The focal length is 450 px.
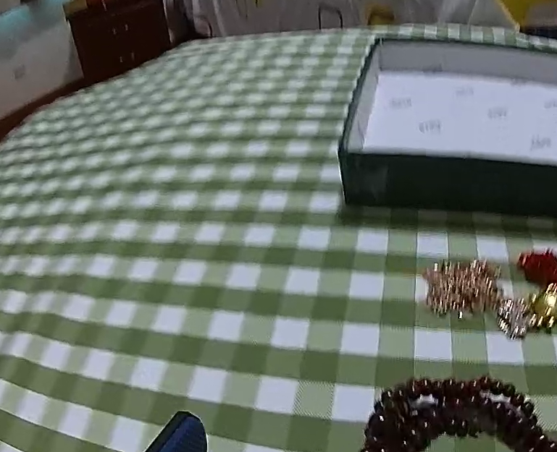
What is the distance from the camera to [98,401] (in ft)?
0.55

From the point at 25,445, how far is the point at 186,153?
0.707 ft

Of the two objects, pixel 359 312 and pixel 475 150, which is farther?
pixel 475 150

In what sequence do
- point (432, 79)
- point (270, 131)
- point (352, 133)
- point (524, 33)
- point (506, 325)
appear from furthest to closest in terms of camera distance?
point (524, 33) → point (432, 79) → point (270, 131) → point (352, 133) → point (506, 325)

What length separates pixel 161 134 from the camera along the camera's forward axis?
34.9 cm

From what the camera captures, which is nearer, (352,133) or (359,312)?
(359,312)

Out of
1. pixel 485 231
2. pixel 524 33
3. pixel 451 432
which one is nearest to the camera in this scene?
pixel 451 432

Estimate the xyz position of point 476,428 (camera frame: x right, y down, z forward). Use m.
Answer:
(0.065, 0.068, 0.129)

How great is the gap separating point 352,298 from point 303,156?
0.403ft

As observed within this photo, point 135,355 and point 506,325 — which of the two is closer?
point 506,325

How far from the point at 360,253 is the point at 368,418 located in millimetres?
84

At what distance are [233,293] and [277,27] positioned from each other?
107.7cm

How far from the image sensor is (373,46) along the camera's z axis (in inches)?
13.46

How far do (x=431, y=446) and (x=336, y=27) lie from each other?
2.893 ft

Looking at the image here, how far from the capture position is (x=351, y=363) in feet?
0.53

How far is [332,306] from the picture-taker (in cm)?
18.4

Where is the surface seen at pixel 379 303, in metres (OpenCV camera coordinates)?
(0.042, 0.032, 0.180)

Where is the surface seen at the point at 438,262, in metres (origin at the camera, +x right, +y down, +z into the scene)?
(0.072, 0.016, 0.193)

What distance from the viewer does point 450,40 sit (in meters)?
0.34

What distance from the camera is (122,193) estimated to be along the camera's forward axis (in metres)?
0.29

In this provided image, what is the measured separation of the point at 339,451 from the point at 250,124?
0.25m

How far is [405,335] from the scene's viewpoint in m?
0.17

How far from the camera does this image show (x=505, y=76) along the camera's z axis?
0.34 metres
